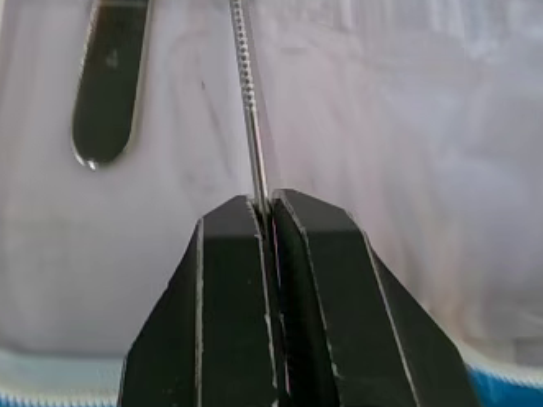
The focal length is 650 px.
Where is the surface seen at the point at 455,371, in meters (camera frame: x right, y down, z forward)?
(0.017, 0.016, 0.064)

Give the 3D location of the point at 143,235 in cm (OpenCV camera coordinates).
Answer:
(-2.4, 0.6, 12.0)

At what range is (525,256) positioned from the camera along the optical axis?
0.128 m

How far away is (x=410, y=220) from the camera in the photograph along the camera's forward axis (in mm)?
130

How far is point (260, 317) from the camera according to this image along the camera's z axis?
0.217ft

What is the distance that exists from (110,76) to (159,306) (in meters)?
0.071

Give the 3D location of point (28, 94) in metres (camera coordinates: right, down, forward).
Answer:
(-0.048, -0.022, 0.123)

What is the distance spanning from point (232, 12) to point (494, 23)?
0.192ft

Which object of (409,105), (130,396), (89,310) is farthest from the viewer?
(409,105)

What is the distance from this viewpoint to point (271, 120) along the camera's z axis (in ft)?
0.432

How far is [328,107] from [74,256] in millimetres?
60

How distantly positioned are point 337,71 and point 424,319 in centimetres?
8.0

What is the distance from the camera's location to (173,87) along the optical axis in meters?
0.130

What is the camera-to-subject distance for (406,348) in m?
0.065

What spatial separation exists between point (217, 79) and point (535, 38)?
71 mm

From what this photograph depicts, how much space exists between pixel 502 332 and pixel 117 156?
0.257ft

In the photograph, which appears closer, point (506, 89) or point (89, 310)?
point (89, 310)

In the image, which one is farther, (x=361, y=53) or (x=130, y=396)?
(x=361, y=53)

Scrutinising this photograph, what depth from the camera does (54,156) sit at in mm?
121

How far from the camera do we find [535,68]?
14.3cm

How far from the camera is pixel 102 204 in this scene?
0.121m

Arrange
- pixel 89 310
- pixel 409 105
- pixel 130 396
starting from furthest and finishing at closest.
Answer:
pixel 409 105
pixel 89 310
pixel 130 396
